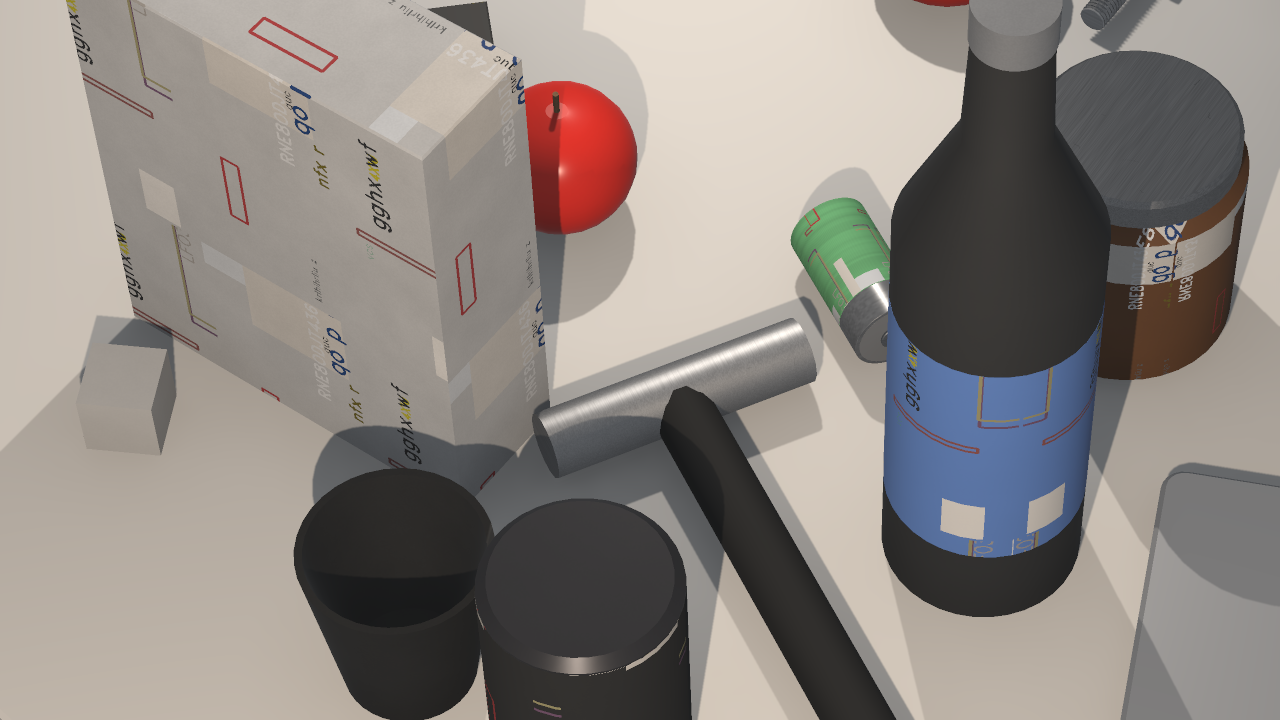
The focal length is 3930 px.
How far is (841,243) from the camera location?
155.4 cm

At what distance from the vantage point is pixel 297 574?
1.413m

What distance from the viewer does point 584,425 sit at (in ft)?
4.962

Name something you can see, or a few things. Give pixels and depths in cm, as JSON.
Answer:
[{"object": "battery", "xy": [848, 271], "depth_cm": 154.7}, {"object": "cup", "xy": [397, 578], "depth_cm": 147.7}]

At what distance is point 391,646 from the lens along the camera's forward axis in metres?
1.405

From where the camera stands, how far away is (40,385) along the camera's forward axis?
156.4 centimetres

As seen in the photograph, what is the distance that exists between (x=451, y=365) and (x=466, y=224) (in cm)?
6.8

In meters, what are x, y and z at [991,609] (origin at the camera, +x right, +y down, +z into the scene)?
(0.132, 0.094, 1.479)

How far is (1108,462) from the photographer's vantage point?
5.003 feet

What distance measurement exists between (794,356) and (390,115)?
9.33 inches

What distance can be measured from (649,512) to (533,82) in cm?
22.7

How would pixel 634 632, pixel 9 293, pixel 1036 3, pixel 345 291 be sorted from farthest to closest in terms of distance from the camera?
pixel 9 293, pixel 345 291, pixel 634 632, pixel 1036 3

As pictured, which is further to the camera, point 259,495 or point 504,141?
point 259,495

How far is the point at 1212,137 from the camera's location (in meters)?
1.481

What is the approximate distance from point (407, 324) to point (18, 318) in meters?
0.218

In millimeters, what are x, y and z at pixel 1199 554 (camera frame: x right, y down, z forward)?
(211, 73, 1483)

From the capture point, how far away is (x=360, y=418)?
1.520m

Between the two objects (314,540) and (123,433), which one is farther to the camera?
(123,433)
